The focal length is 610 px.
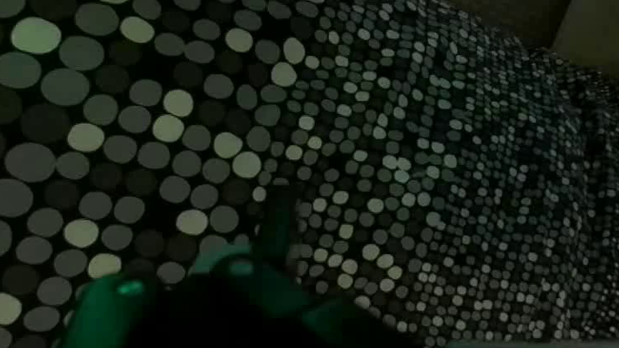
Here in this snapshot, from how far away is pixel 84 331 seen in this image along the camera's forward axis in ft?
0.331

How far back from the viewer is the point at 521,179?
52.7cm

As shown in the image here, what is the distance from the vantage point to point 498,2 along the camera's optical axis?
1.173 m

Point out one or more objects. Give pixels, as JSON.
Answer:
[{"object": "patterned bedcover", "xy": [309, 121]}]

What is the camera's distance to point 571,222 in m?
0.547

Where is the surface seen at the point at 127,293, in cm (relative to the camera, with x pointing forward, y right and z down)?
(10.8, -3.1, 2.0)

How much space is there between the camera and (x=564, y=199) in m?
0.544

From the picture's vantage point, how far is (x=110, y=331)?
3.95 inches

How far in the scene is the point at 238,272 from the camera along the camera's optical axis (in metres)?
0.116

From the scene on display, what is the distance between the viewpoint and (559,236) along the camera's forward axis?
1.779 feet

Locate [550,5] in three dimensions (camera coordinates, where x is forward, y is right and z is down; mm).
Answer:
(1198, 489, -343)
